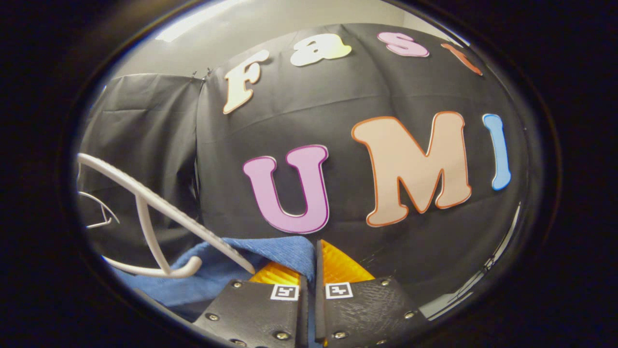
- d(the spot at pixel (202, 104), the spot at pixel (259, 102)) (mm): 476
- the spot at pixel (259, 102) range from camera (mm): 472
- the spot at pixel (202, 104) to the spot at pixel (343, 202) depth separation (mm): 211
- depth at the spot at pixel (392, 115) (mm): 328
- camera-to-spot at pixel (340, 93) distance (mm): 371
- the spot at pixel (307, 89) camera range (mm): 408
